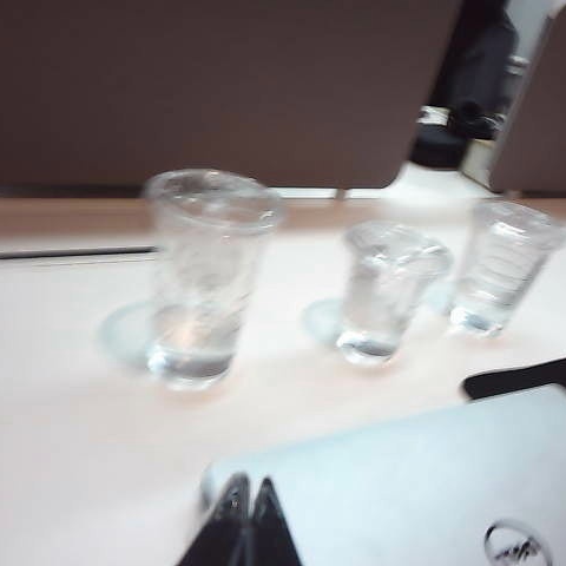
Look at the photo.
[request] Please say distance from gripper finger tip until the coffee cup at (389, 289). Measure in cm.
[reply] 36.3 centimeters
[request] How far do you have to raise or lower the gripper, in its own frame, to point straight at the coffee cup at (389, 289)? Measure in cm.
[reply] down 14.1 centimeters
